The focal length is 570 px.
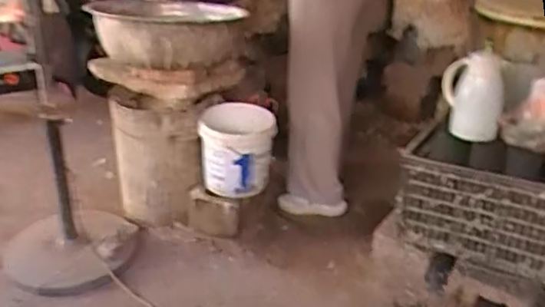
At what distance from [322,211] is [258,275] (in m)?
0.403

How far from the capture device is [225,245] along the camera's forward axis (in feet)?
6.632

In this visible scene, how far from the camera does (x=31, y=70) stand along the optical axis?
8.486ft

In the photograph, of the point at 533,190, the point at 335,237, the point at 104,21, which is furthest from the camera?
the point at 335,237

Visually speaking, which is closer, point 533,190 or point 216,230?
point 533,190

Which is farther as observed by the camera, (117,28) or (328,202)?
(328,202)

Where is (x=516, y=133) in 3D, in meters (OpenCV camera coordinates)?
(0.635, -0.053, 1.488)

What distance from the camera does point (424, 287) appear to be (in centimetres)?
178.1

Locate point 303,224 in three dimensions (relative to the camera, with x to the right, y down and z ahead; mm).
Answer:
(117, 267, 2146)

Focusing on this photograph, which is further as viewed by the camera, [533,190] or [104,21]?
[104,21]

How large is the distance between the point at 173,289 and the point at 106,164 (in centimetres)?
92.5

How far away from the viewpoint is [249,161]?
191.1 centimetres

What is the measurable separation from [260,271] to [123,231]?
57.5 cm

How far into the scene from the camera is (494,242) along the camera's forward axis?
1.616 m

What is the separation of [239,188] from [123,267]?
0.475m

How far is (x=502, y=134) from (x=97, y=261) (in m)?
1.355

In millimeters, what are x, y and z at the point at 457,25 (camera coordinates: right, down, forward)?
(772, -535, 2389)

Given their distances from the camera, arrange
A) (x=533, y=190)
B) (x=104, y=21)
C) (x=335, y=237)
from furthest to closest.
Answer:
(x=335, y=237) > (x=104, y=21) > (x=533, y=190)

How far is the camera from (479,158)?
62.45 inches

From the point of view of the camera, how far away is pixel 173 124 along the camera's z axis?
1.990m

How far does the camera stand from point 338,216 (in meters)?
2.166

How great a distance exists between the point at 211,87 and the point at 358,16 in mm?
563

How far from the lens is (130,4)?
6.862 feet
